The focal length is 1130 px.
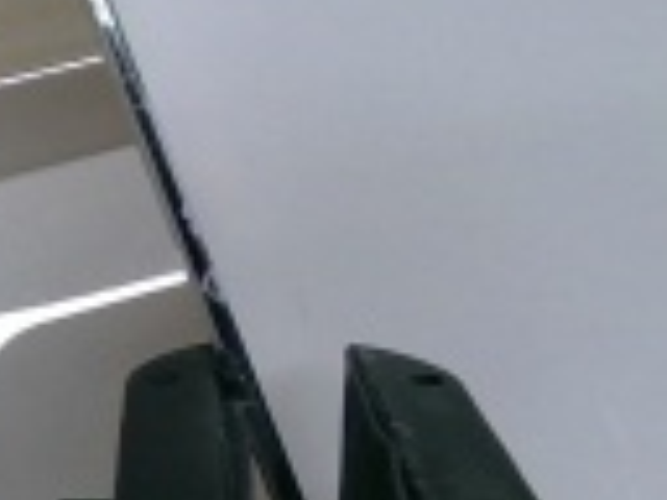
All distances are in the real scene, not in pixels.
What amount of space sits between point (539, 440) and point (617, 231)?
0.030 m

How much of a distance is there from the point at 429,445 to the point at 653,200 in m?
0.072

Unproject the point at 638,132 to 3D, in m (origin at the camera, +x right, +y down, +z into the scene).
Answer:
(0.037, -0.014, 0.148)

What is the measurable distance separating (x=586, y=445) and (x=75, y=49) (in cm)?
14.8

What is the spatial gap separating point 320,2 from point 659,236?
5.0 cm

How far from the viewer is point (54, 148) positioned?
0.206 m

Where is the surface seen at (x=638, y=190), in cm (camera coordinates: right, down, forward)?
(3.6, -0.7, 14.4)

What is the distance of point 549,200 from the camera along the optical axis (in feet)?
0.447

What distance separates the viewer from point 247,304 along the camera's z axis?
0.108m

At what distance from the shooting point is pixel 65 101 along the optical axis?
199mm

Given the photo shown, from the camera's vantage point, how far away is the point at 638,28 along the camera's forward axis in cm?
15.4

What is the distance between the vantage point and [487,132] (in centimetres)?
13.5

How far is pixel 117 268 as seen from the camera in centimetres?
20.5

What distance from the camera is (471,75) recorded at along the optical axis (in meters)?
0.137

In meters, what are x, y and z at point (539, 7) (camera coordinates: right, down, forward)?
(0.024, -0.029, 0.147)

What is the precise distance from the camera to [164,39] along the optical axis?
0.117 m
